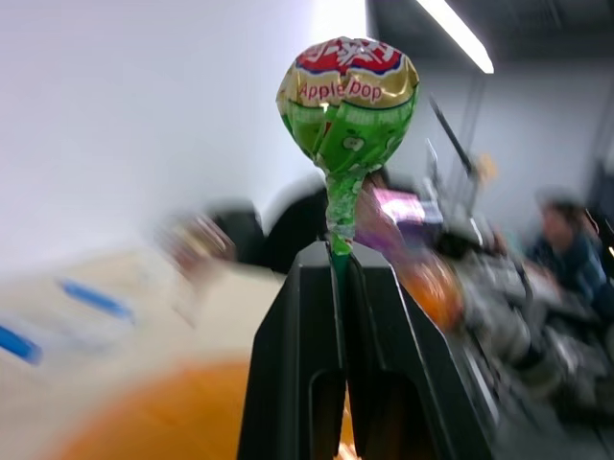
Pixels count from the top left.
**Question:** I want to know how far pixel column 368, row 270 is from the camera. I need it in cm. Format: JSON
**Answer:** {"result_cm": 7.8}

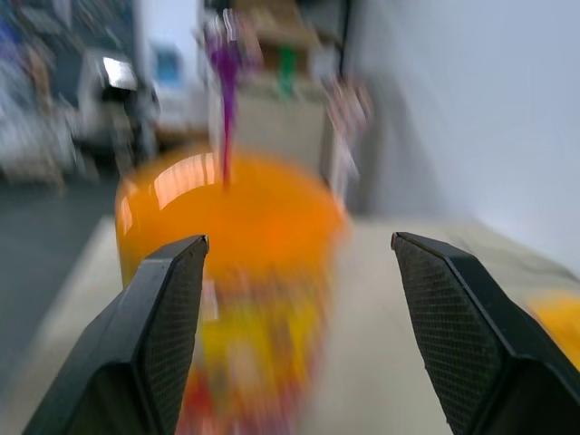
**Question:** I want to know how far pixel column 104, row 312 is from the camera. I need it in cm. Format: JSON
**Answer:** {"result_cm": 6.4}

